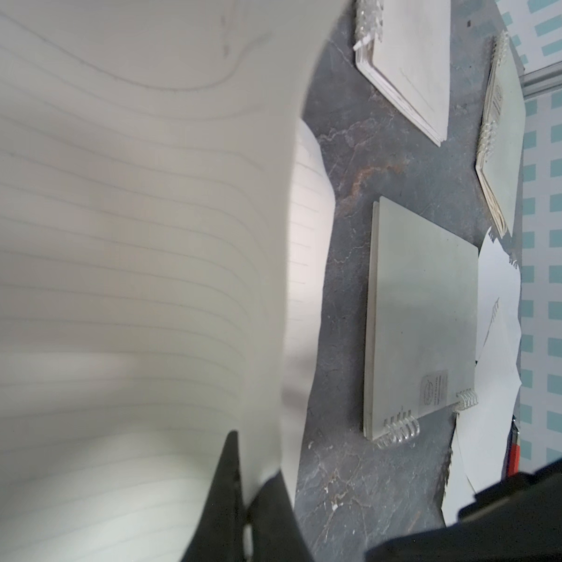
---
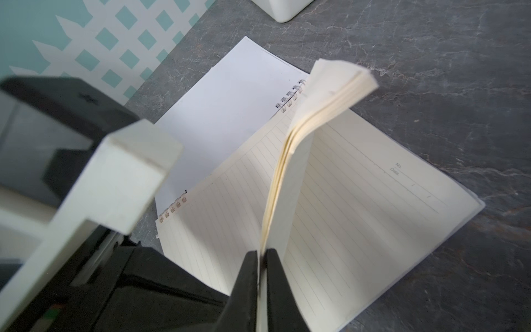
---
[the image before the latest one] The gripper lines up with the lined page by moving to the left.
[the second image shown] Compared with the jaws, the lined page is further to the right in the image.
